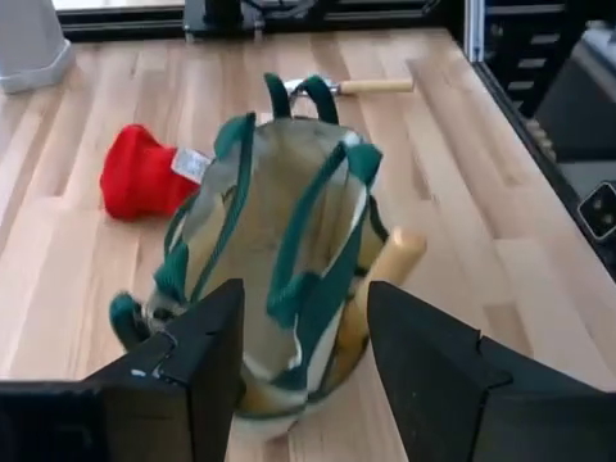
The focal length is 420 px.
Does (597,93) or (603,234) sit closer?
(603,234)

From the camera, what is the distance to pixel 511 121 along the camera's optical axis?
1.828 ft

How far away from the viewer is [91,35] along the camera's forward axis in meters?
0.626

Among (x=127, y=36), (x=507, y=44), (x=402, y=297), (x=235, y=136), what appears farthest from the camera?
(x=507, y=44)

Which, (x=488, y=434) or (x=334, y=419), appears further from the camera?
(x=334, y=419)

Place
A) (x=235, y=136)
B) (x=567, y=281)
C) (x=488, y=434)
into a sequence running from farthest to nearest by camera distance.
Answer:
(x=567, y=281) > (x=235, y=136) > (x=488, y=434)

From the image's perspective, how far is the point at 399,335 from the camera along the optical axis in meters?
0.086

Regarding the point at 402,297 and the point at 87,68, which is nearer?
the point at 402,297

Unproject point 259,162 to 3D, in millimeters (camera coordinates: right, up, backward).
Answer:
(-35, 49, -295)

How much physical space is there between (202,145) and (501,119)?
383 mm

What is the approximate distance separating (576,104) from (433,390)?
98.67 inches

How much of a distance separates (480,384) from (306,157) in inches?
10.01

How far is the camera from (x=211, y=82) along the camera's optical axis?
22.76 inches

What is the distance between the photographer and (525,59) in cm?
76.5

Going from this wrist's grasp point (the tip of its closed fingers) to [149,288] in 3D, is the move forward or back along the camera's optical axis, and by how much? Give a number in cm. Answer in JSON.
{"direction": "forward", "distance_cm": 26.1}

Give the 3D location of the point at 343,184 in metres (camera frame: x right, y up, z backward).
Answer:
(0.021, 0.029, -0.265)

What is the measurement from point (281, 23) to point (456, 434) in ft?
2.281

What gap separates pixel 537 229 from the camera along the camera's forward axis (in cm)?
44.6

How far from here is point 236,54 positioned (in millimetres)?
627

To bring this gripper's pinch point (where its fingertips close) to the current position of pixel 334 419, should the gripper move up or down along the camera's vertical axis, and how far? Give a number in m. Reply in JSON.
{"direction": "down", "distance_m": 0.122}

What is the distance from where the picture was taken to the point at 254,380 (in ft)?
0.651

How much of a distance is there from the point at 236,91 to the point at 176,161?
23.4 cm

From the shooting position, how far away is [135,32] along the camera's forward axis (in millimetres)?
634

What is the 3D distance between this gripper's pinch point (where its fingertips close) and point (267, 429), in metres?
0.150

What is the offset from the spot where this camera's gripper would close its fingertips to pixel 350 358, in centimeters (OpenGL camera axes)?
(2.4, -5.4, -13.2)

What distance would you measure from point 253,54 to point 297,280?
0.517 metres

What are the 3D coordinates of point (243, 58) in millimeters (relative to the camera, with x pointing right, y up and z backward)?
(-99, 260, -620)
